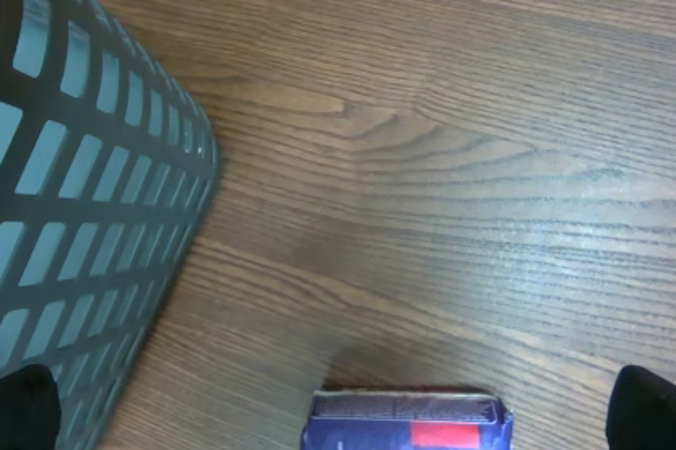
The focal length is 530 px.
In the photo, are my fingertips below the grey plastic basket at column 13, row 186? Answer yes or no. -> Yes.
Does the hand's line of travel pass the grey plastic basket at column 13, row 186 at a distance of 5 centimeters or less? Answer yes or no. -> No.
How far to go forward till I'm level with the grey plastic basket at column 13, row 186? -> 8.3 centimeters.
